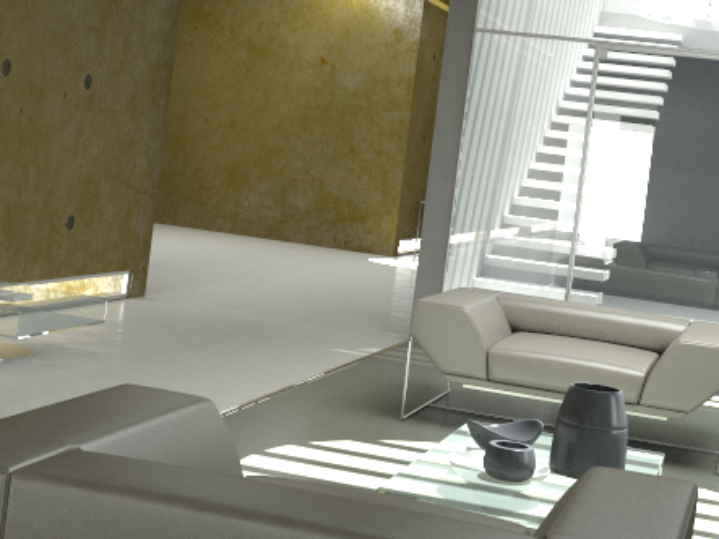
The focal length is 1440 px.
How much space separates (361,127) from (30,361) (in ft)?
33.5

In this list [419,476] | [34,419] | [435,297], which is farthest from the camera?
[435,297]

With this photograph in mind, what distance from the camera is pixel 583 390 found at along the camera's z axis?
5048 millimetres

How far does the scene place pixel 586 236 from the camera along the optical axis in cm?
923

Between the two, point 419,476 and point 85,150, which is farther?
point 85,150

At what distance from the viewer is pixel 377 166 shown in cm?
1703

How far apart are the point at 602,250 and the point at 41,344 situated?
360 cm

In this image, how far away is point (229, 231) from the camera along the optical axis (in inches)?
693

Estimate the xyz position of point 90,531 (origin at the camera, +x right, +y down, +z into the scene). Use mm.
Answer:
(-494, 479, 2713)

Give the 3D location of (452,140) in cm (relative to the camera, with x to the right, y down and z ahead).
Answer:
(61, -86, 949)

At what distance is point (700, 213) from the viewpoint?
9.03 meters

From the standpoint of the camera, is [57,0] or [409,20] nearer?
[57,0]

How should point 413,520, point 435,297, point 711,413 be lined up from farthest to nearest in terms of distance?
point 711,413 > point 435,297 > point 413,520

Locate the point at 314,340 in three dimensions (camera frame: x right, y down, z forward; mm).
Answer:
(-286, 441, 9196)

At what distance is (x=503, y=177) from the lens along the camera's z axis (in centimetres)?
941

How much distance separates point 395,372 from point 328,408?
1388mm

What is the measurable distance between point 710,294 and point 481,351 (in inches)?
113

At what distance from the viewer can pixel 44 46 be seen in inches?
334

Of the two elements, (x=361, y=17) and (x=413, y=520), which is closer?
(x=413, y=520)

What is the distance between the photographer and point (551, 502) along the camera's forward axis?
4660 millimetres

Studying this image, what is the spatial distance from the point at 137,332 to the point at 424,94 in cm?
938

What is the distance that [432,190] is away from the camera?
9.54 m

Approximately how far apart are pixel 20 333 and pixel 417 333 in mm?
1854
